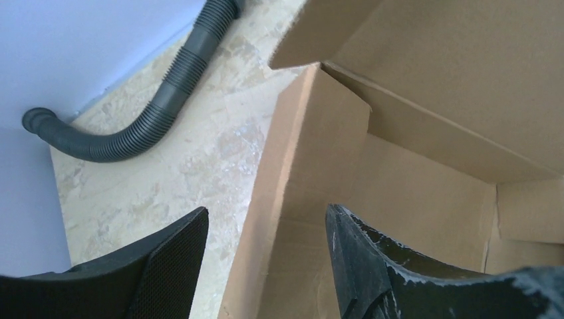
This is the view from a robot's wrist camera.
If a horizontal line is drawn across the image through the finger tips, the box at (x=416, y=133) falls above it.
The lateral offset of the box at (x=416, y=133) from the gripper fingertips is 109 millimeters right.
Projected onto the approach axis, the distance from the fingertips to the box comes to 84 millimeters.
